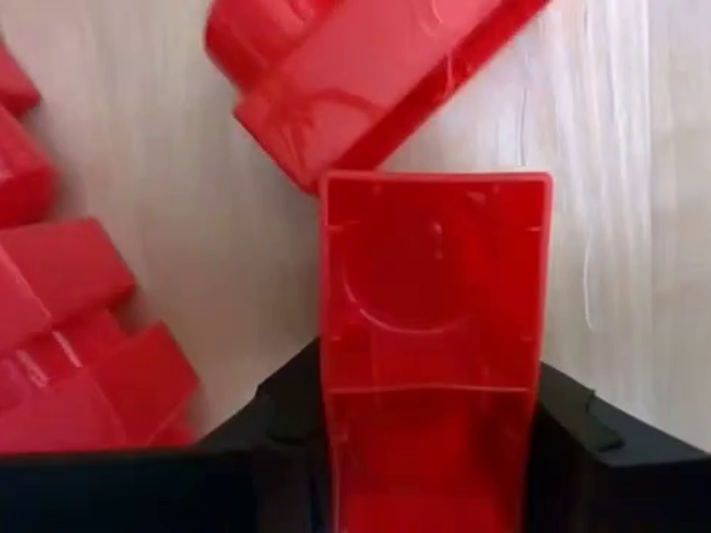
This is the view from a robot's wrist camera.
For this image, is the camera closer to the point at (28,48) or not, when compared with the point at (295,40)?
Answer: Nope
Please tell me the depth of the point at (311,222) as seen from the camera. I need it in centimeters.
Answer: 10.9
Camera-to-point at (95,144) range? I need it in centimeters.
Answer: 10.9
